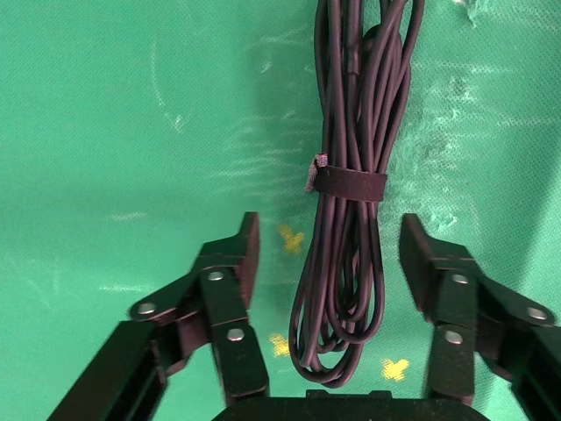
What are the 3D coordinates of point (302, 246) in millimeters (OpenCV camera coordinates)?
(11, 18, 190)

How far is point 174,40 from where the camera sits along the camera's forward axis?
17.5 centimetres

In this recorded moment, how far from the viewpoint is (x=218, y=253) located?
135 mm

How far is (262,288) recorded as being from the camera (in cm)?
20.0

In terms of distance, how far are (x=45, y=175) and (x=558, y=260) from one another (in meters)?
0.26

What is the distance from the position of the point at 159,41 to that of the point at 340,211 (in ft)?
0.37

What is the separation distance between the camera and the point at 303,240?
18.9 centimetres

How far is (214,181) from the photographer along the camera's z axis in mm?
189

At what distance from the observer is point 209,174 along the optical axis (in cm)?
18.8

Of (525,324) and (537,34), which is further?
(537,34)

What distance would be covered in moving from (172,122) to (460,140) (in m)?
0.13

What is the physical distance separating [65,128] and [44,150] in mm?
17

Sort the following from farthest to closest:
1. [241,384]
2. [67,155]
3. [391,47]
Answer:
[67,155] → [391,47] → [241,384]

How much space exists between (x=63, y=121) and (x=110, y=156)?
0.03 meters

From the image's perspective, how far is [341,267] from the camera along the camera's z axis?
16.4cm

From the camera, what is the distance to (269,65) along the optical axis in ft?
0.56

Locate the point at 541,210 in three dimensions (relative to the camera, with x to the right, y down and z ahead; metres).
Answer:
(0.120, 0.000, 0.166)

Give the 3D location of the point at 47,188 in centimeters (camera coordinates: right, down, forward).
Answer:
(-11.9, -1.1, 20.5)

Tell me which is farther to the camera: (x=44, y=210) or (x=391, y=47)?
(x=44, y=210)

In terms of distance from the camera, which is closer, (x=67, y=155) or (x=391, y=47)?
(x=391, y=47)

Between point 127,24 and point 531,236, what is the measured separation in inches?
8.25

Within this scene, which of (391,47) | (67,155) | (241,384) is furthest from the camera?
(67,155)

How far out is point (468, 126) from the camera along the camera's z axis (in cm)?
16.2
